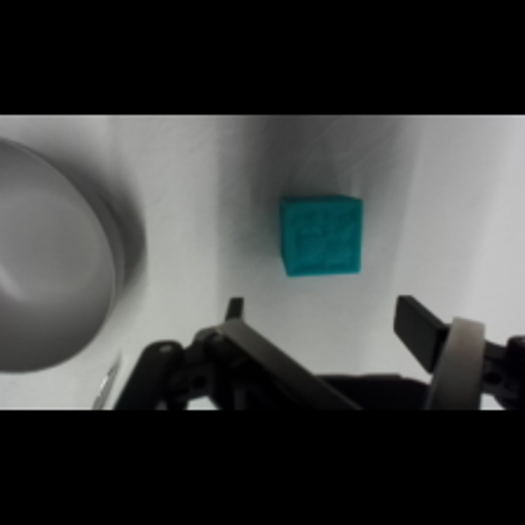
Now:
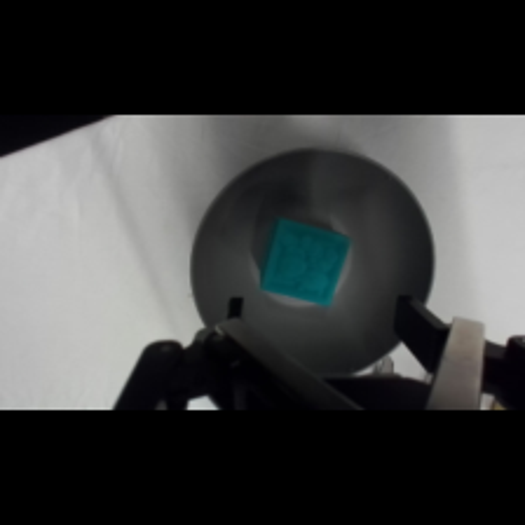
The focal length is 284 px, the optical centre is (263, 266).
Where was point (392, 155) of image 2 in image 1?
[159, 174]
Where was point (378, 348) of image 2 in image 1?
[64, 353]
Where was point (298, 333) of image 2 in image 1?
[26, 316]
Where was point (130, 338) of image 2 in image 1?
out of view
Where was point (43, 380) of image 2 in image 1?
out of view
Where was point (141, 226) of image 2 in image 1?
out of view
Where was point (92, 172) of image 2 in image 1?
out of view
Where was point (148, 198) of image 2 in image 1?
out of view
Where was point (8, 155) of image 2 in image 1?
out of view
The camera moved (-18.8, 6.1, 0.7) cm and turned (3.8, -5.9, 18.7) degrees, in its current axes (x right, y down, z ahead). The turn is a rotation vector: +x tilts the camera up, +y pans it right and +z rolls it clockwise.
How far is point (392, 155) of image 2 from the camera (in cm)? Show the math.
Match in image 1: (159, 174)
Lens distortion: small
Without the rotation = (159, 174) rotated by (-3.8, 5.9, -18.7) degrees = (172, 228)
Disparity in x = 172 − 392 = -220 px
Pixels from centre = 172 − 263 = -91 px
Depth = (focal length × move right − pixels from centre × move ahead) ÷ disparity = (284 × (-18.8) − (-91) × 0.7) ÷ (-220) = (-5339.2 − (-63.7)) ÷ (-220) = -5275.5 ÷ (-220) = 24.0 cm
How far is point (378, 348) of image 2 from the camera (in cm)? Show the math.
Match in image 1: (64, 353)
Lens distortion: small
Without the rotation = (64, 353) rotated by (-3.8, 5.9, -18.7) degrees = (139, 421)
Disparity in x = 139 − 378 = -239 px
Pixels from centre = 139 − 263 = -124 px
Depth = (focal length × move right − pixels from centre × move ahead) ÷ disparity = (284 × (-18.8) − (-124) × 0.7) ÷ (-239) = (-5339.2 − (-86.8)) ÷ (-239) = -5252.4 ÷ (-239) = 22.0 cm
